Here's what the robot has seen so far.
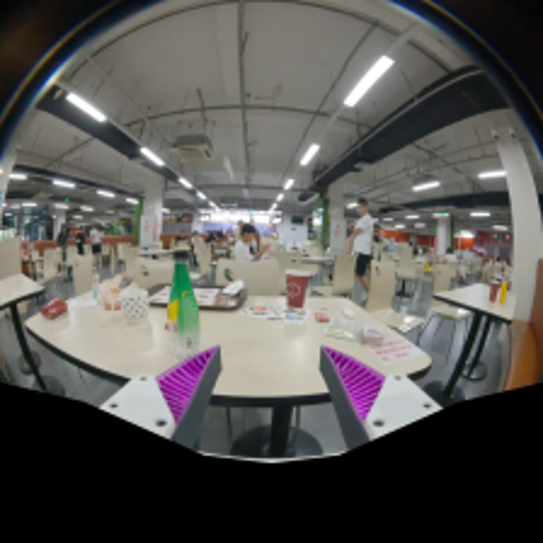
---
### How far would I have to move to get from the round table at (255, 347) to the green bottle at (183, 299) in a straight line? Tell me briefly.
It's about 0.20 m.

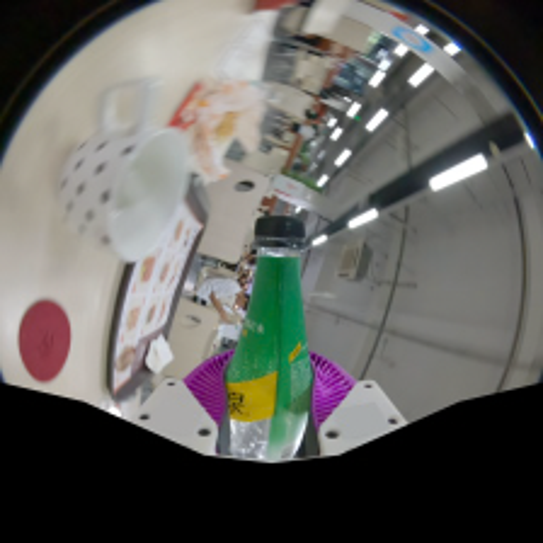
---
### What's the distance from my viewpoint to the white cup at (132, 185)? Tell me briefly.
Close to 0.09 m.

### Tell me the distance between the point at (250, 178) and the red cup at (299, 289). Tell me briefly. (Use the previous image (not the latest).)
Estimated: 7.17 m.

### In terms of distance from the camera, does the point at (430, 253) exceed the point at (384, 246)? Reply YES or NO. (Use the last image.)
NO.

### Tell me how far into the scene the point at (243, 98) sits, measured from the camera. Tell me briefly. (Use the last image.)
The camera is 0.24 m from the point at (243, 98).

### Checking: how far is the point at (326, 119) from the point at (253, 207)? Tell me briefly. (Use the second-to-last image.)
I'd say 4.85 m.

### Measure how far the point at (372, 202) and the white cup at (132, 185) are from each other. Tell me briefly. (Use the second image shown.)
4.84 m or so.

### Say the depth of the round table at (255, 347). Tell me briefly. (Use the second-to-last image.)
The depth is 0.45 m.

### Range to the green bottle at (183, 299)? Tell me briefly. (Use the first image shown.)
It's 0.34 m away.

